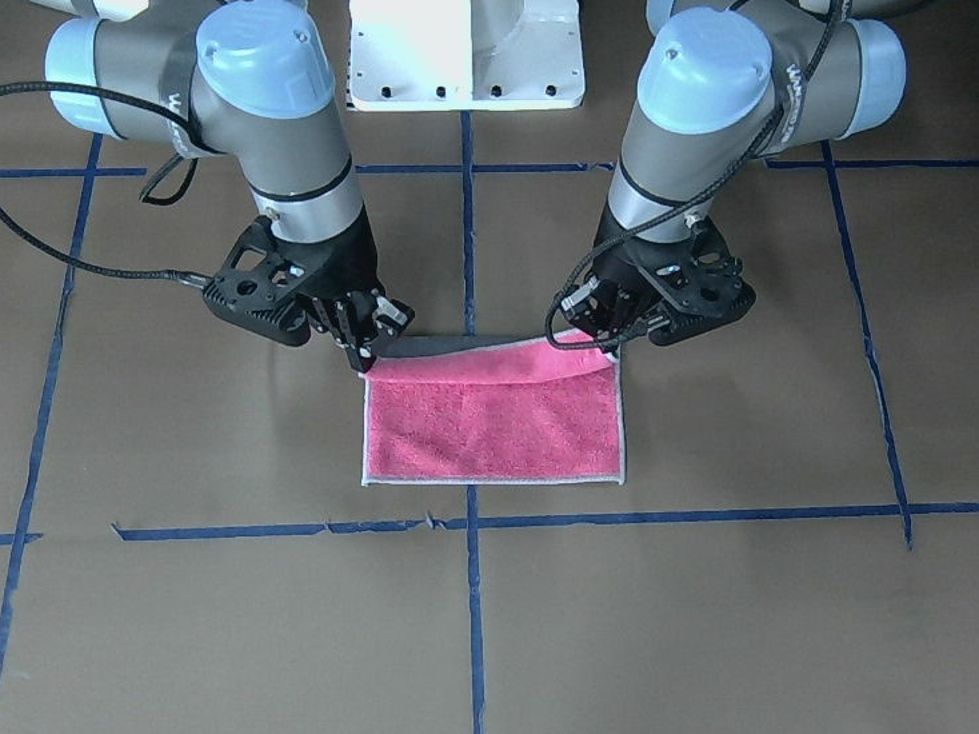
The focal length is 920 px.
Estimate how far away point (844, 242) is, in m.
0.978
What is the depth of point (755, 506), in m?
0.851
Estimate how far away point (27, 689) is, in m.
0.760
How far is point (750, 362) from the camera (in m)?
0.916
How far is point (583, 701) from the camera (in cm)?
77.9
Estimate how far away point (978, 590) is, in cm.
83.0
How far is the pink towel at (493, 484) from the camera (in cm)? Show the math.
Edge pixels: (363, 485), (623, 483)
Actual size ≈ 24.0 cm
Size in pixels = sqrt((623 - 363)^2 + (485 - 483)^2) = 260 px
Depth = focal length * actual size / size in pixels = 920 * 24.0 / 260 = 84.9 cm
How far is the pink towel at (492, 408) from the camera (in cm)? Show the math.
Edge pixels: (364, 410), (621, 407)
Actual size ≈ 24.5 cm
Size in pixels = sqrt((621 - 364)^2 + (410 - 407)^2) = 257 px
Depth = focal length * actual size / size in pixels = 920 * 24.5 / 257 = 87.7 cm
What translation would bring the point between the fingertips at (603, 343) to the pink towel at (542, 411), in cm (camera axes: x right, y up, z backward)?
-5.7, -6.3, -2.5
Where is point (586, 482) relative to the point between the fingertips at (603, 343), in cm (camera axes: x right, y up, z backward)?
-1.6, -12.9, 0.2
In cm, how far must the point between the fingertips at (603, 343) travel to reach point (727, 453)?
15.9
